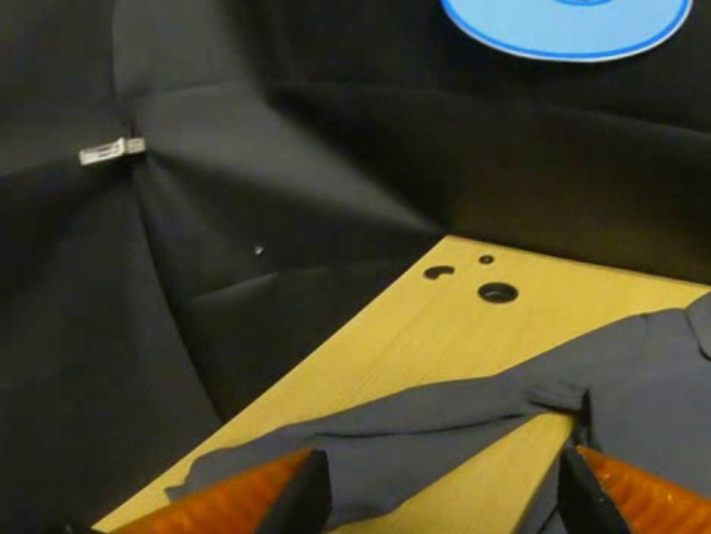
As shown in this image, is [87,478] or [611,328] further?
[87,478]

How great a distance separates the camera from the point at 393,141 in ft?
2.19

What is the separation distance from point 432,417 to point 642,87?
0.45 m

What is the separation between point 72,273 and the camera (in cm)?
62.5

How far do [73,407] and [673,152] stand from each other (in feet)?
3.00

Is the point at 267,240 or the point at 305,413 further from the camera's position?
the point at 267,240

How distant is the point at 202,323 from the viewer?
772mm

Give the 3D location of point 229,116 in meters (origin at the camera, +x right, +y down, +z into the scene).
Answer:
(-0.201, -0.257, 0.698)

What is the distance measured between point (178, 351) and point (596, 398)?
627 millimetres

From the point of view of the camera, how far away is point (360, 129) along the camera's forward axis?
0.68m

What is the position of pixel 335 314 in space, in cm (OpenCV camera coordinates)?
(-3.6, 9.3, 83.5)

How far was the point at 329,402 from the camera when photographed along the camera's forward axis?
1.472 ft

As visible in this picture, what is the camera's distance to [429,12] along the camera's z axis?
504mm

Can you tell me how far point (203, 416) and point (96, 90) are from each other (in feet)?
2.04

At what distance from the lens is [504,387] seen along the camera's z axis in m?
0.44

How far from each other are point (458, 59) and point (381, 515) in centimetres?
54.7

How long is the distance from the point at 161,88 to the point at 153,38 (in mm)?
90

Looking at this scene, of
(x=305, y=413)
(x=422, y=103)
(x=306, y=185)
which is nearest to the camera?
(x=305, y=413)

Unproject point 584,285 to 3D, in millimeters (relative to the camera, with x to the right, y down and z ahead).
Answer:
(302, 31, 594)

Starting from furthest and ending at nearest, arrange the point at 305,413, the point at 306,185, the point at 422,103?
the point at 306,185, the point at 422,103, the point at 305,413

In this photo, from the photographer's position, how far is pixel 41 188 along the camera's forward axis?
0.57 metres

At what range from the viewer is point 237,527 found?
0.11 m

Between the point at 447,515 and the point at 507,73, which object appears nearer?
the point at 447,515
